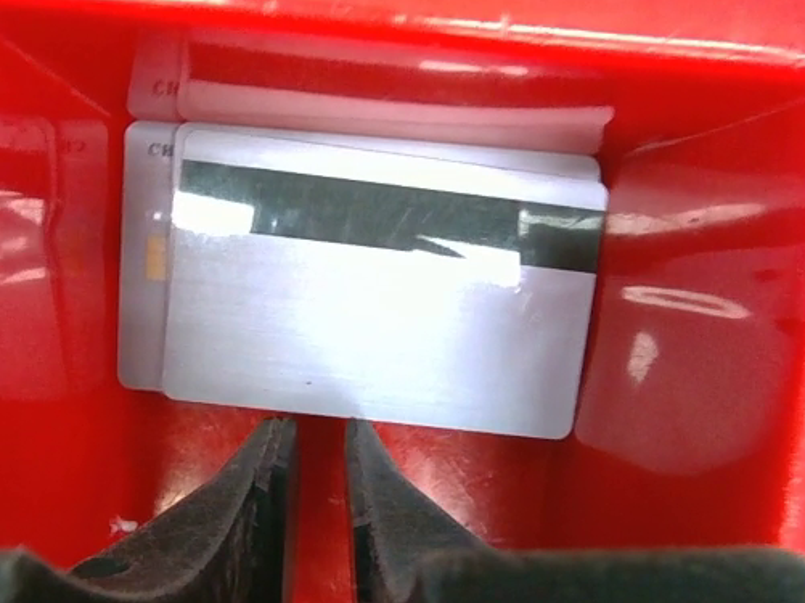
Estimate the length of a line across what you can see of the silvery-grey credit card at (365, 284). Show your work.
True size ≈ 8.6 cm
Edges: (165, 259), (589, 312)
Size in pixels = √((589 - 165)² + (312 - 259)²) = 427 px
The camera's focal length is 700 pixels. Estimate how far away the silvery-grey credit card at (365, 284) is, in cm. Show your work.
Distance = focal length · true size / size in pixels = 700 · 8.6 / 427 = 14.1 cm
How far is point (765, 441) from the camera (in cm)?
9.2
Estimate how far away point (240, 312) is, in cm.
13.7
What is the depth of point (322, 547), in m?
0.158
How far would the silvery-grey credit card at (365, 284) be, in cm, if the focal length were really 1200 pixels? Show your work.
Distance = focal length · true size / size in pixels = 1200 · 8.6 / 427 = 24.2 cm
